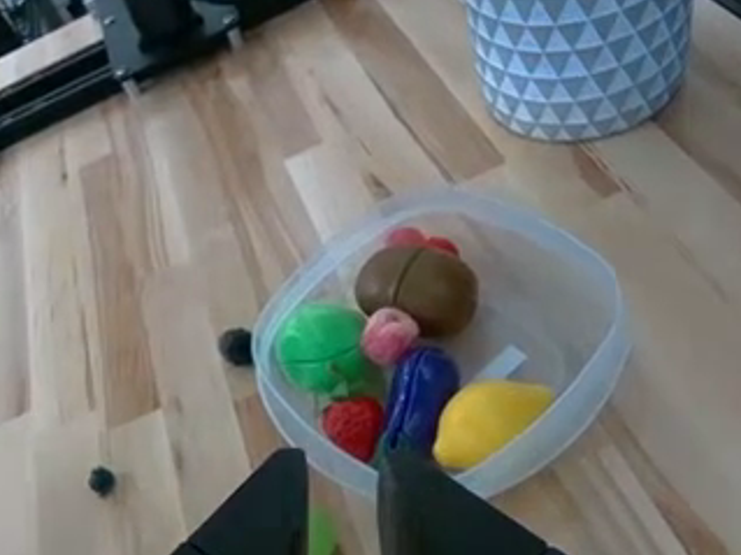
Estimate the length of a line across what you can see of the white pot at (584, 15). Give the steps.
Actual span ≈ 12.4 cm
Edge pixels: (472, 37), (688, 37)
Span in the image = 688 - 472 = 216 px
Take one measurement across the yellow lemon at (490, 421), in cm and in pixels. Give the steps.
Actual span ≈ 3.2 cm
Edge pixels: (464, 388), (507, 442)
Span in the image = √((507 - 464)² + (442 - 388)²) = 69 px
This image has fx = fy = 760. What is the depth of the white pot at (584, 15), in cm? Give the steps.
Distance from the camera = focal length × actual span / span in the image = 760 × 12.4 / 216 = 43.6 cm
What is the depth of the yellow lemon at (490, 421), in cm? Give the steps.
Distance from the camera = focal length × actual span / span in the image = 760 × 3.2 / 69 = 35.2 cm
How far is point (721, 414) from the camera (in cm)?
35.0
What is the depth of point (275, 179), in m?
0.555
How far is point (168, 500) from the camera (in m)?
0.424
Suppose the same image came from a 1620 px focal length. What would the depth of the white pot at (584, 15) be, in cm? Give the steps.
Distance from the camera = focal length × actual span / span in the image = 1620 × 12.4 / 216 = 93.0 cm
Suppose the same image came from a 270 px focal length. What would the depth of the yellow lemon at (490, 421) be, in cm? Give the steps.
Distance from the camera = focal length × actual span / span in the image = 270 × 3.2 / 69 = 12.5 cm
